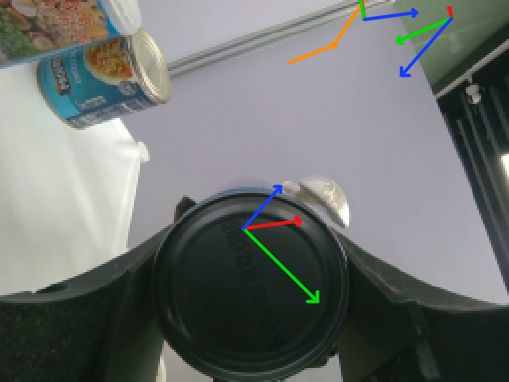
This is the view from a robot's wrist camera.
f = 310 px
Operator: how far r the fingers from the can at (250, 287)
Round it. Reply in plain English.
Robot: The gap between the jaw tips and the can at (250, 287) is about 5 cm.
